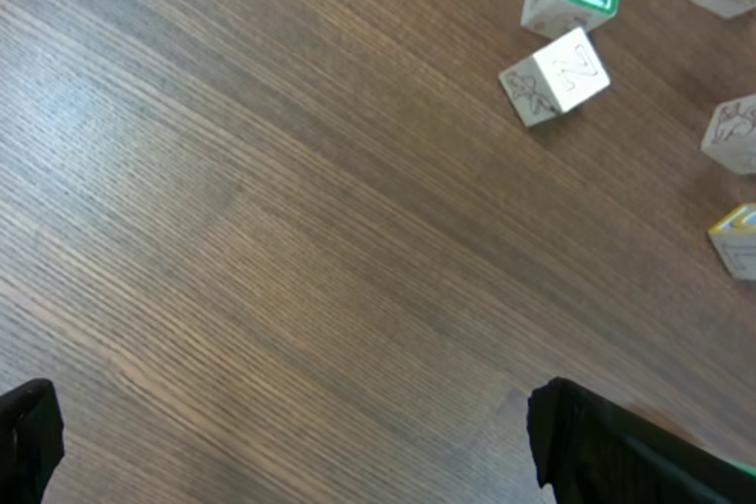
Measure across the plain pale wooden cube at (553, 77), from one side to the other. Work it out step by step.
Actual span ≈ 2.9 cm
Edge pixels: (538, 52), (571, 106)
Span in the image = √((571 - 538)² + (106 - 52)²) = 63 px
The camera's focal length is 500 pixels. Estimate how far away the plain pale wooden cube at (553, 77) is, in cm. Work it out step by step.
Distance from the camera = focal length · actual span / span in the image = 500 · 2.9 / 63 = 23.0 cm
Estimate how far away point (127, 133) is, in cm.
21.9
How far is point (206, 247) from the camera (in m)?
0.22
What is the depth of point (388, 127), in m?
0.24
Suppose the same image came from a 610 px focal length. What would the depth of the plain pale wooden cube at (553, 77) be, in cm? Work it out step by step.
Distance from the camera = focal length · actual span / span in the image = 610 · 2.9 / 63 = 28.1 cm
